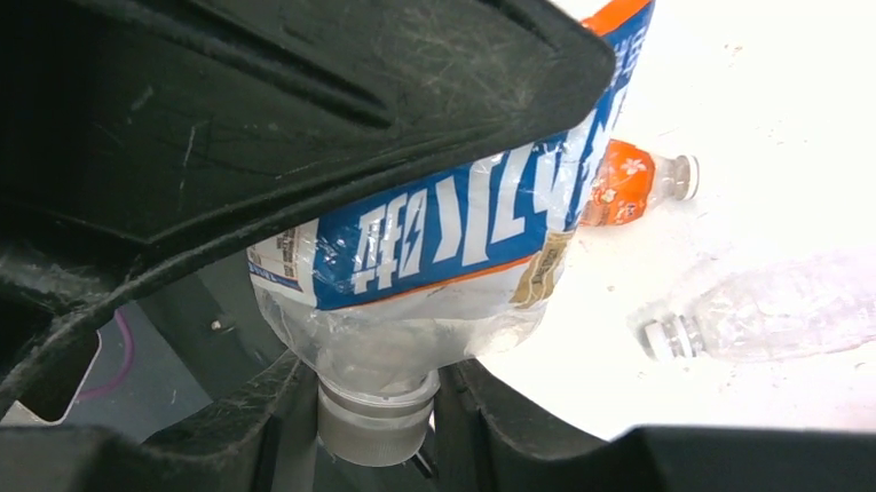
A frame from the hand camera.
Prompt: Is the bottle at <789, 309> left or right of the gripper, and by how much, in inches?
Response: My estimate is 12.2 inches to the right.

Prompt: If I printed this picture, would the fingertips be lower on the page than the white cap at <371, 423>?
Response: Nope.

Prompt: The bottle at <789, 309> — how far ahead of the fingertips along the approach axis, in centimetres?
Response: That'd be 13.7 centimetres.

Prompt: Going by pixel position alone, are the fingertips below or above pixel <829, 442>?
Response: The fingertips appear above pixel <829, 442> in the frame.

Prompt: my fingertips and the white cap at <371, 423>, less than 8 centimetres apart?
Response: yep

